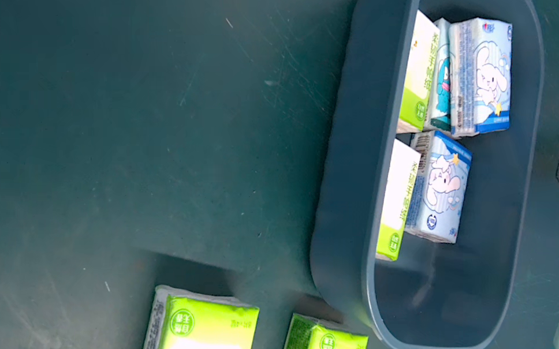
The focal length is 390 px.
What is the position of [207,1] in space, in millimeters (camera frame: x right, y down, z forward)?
(-38, -85, 209)

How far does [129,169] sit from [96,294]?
0.188 ft

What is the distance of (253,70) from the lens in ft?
0.742

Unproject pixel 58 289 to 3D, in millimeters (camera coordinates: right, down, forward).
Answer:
(-99, 48, 169)

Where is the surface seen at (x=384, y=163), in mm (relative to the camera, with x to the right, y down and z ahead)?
(53, -4, 200)

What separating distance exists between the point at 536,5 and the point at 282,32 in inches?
13.59

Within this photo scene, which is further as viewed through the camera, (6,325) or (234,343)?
(234,343)

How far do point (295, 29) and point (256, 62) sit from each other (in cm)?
3.6

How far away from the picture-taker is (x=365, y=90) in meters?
0.228

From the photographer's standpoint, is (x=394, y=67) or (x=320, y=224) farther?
(x=320, y=224)

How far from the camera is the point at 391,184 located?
0.257 metres

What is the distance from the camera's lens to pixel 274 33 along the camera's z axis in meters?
0.234

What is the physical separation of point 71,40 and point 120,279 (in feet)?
0.344

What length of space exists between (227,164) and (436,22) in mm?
188

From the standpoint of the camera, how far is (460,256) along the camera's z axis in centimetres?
30.7

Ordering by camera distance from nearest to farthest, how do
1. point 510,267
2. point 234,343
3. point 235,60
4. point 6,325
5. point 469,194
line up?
point 6,325 → point 234,343 → point 235,60 → point 510,267 → point 469,194

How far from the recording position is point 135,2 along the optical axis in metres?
0.188

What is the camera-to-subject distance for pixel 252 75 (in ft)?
0.740

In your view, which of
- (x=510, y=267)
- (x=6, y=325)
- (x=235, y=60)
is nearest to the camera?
(x=6, y=325)

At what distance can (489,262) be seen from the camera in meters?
0.293

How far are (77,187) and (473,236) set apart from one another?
279mm

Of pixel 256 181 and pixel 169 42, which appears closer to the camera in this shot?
pixel 169 42

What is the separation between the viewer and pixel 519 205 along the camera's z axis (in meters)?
0.290
